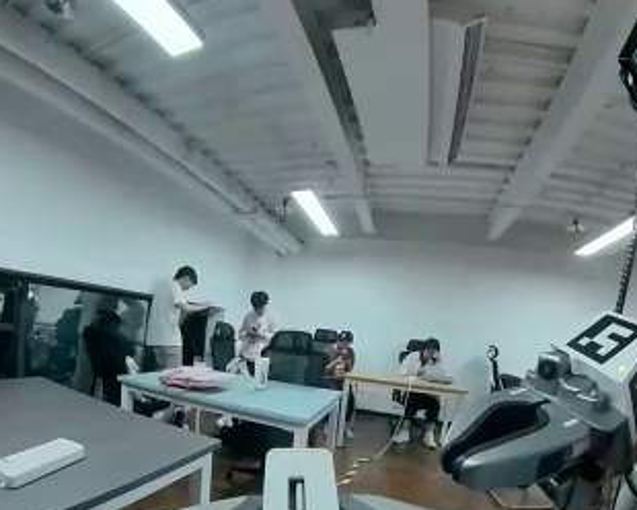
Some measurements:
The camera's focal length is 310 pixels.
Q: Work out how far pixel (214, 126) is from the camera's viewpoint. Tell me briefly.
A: Relative to the camera, pixel (214, 126) sits at a depth of 103.8 in.
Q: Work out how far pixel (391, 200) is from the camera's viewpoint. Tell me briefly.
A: Relative to the camera, pixel (391, 200) sits at a depth of 149.3 in.
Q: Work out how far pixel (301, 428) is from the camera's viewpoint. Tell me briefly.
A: Relative to the camera, pixel (301, 428) sits at a depth of 42.0 in.
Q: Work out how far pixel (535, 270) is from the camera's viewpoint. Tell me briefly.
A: Relative to the camera, pixel (535, 270) sits at a depth of 140.5 in.
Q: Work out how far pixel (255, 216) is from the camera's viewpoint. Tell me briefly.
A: Relative to the camera, pixel (255, 216) sits at a depth of 128.3 in.
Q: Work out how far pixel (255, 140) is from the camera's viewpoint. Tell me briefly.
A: Relative to the camera, pixel (255, 140) sits at a depth of 112.0 in.
